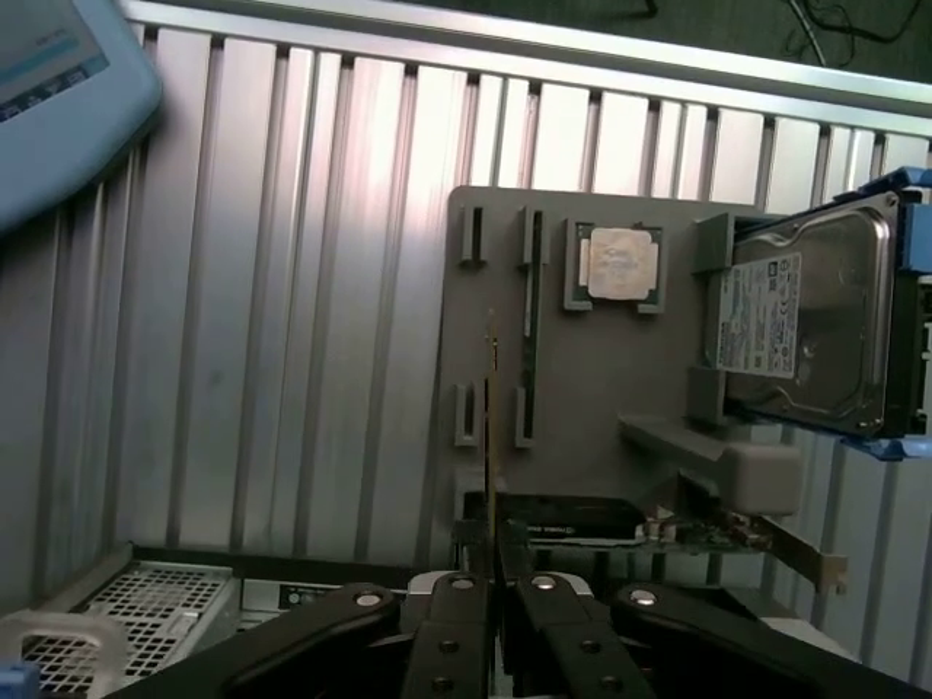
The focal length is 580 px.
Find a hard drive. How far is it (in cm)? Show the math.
Location: (820, 309)
Opposite edges: (813, 426), (823, 207)
Span in the image = sqrt((823 - 813)**2 + (426 - 207)**2) = 219 px
Real span ~ 10.2 cm
Depth = focal length * real span / span in the image = 580 * 10.2 / 219 = 27.0 cm
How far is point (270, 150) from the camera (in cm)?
35.4
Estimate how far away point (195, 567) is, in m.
0.35
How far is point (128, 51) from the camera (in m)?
0.32
